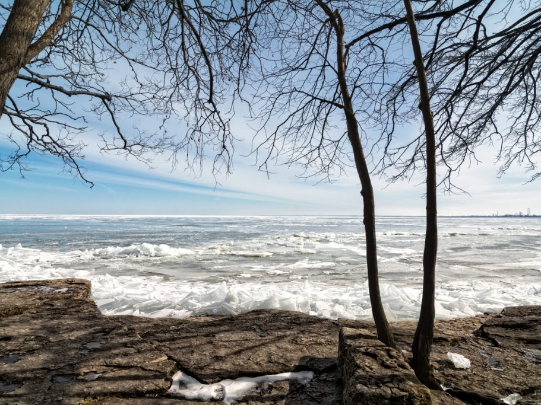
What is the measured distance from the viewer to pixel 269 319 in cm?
423

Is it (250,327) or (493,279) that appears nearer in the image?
(250,327)

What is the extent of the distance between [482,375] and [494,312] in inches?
134

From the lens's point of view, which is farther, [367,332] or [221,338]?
[221,338]

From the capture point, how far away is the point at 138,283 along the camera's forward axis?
27.7 feet

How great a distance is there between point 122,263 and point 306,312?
8.88 metres

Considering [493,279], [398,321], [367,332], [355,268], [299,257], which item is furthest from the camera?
[299,257]

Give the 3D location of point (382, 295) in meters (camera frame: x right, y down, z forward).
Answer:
(2.13, 1.77, 6.22)

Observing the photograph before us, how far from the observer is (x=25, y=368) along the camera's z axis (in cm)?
266

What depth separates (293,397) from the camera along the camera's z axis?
242 cm

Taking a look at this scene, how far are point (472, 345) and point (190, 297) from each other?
4.41 meters

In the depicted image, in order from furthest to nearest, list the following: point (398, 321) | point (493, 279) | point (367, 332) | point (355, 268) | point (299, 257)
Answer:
point (299, 257), point (355, 268), point (493, 279), point (398, 321), point (367, 332)

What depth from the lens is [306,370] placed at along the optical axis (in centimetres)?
286

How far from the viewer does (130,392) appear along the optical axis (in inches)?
93.6

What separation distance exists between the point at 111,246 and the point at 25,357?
15.8 metres

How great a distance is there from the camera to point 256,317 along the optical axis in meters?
4.34

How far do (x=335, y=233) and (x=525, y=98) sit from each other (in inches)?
939

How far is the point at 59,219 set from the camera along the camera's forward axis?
66.1 m

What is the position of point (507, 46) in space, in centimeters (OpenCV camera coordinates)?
(312, -205, 427)

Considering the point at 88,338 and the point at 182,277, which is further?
the point at 182,277

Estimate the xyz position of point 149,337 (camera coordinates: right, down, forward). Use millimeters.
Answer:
(-1347, 1514, 3647)

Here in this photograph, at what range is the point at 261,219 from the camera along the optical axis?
77385mm

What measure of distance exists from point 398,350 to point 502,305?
4565mm
